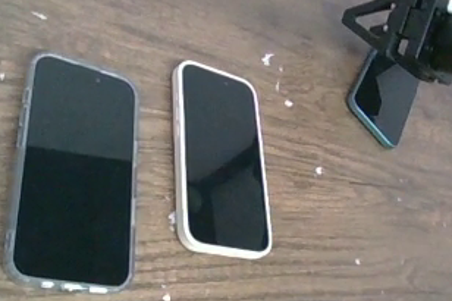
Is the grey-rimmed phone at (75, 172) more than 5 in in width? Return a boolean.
False

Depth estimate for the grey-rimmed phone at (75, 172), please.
35.1 cm.

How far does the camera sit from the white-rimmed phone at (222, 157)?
42.7 cm.

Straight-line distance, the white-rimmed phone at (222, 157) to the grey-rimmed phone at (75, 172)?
11.6 cm.

